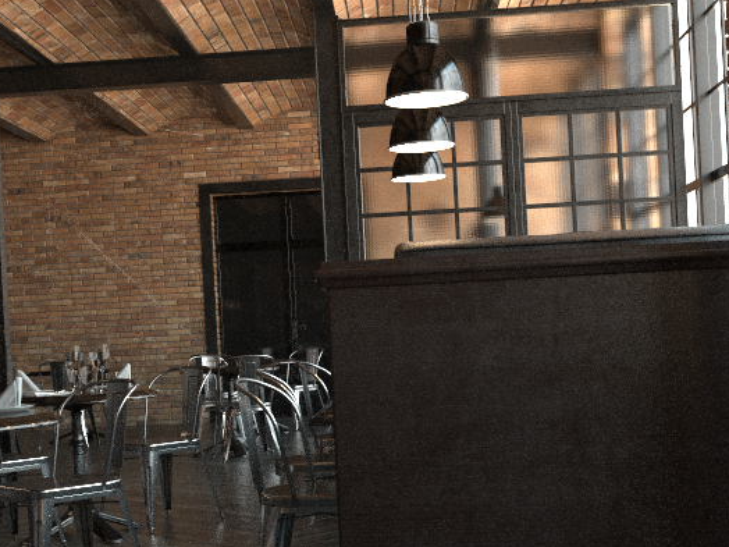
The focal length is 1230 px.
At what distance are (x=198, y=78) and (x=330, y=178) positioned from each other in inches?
122

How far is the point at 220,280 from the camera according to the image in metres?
15.1

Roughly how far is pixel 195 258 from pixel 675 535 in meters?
12.5

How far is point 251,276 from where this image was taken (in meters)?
15.1

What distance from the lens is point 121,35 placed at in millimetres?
10849

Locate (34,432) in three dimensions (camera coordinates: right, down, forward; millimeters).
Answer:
(-3923, 1880, 14420)

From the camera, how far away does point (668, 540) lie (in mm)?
2629

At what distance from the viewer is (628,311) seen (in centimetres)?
265

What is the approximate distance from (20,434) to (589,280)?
40.6 feet

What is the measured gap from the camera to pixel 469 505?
2645 mm

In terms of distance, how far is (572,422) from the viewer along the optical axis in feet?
8.68

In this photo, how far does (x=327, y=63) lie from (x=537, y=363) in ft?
19.3

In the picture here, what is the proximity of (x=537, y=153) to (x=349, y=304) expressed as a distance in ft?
18.8

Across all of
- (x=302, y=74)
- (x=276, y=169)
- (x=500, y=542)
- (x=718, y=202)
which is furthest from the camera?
(x=276, y=169)

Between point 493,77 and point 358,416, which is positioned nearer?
point 358,416

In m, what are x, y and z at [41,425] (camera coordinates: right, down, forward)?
(-1.17, 0.55, 4.38)

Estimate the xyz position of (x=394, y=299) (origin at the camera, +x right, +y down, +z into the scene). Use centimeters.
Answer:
(6, 6, 267)

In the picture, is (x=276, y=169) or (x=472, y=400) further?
(x=276, y=169)

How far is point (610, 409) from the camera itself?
2646 millimetres

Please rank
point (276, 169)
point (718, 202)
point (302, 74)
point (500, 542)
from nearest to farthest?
point (500, 542)
point (718, 202)
point (302, 74)
point (276, 169)

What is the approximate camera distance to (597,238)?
2814 mm

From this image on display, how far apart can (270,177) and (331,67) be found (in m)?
6.58
